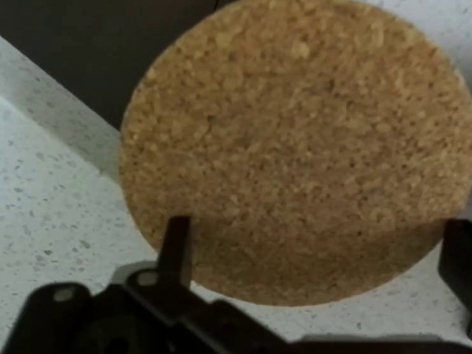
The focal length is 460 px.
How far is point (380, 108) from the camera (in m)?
0.130
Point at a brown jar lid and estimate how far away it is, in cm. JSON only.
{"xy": [300, 145], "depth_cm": 13.6}
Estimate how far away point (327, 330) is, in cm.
22.8
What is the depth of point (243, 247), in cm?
15.9
